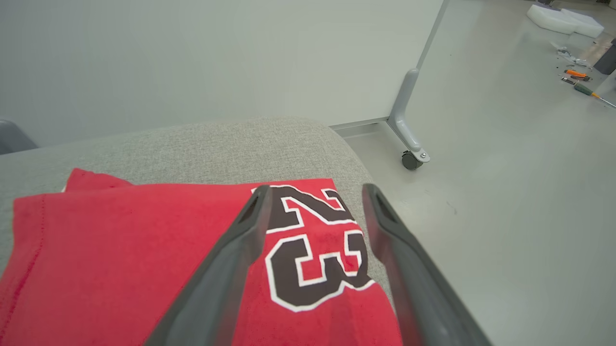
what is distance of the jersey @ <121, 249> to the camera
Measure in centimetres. About 12.4 centimetres.
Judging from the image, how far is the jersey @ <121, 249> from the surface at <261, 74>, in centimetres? About 50.5 centimetres.
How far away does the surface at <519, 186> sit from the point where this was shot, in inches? About 27.3 inches.
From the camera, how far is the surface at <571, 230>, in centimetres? About 60.7 centimetres.
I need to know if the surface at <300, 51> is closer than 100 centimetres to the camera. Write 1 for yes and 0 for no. 1
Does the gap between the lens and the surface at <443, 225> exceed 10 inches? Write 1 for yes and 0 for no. 1
